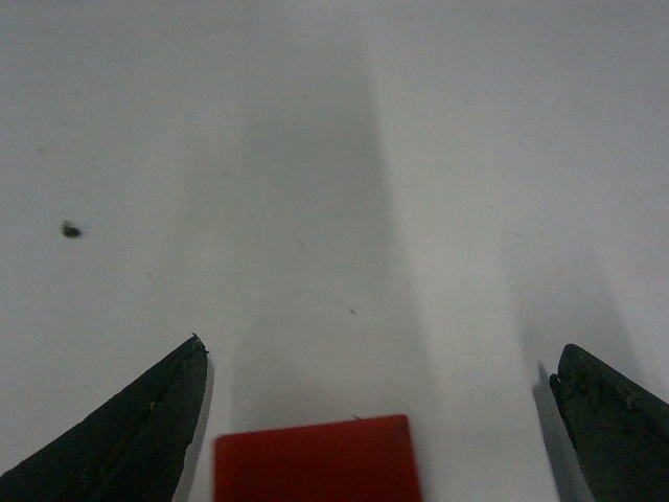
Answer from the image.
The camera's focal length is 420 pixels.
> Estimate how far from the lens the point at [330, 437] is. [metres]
0.098m.
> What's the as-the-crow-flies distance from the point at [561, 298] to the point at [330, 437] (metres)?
0.075m.
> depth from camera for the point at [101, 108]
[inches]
5.8in.
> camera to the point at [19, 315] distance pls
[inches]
4.6in.
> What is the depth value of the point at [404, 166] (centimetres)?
13.8cm.
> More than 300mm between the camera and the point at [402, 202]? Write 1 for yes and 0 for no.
0
